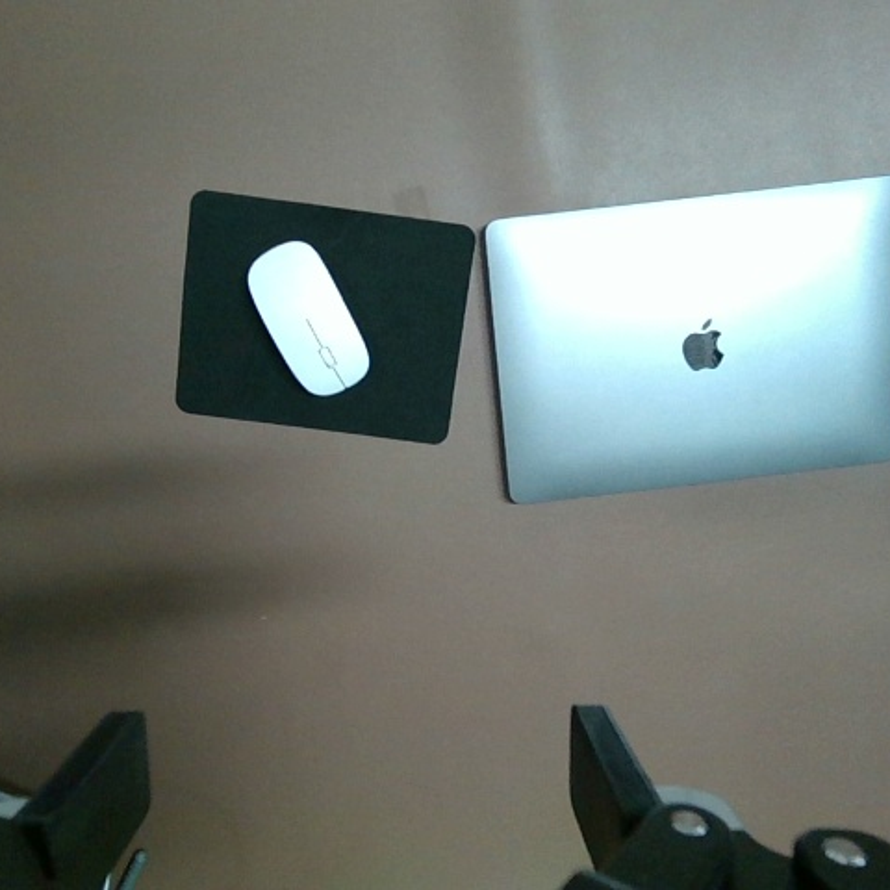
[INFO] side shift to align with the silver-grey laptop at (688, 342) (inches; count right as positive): 8.5
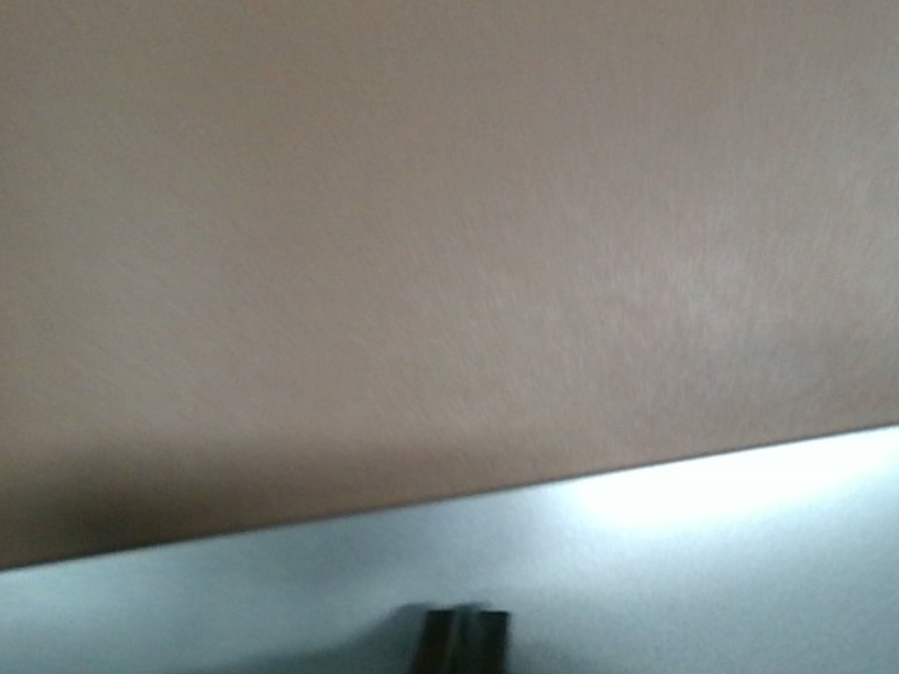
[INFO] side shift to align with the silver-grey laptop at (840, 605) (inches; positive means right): 3.7
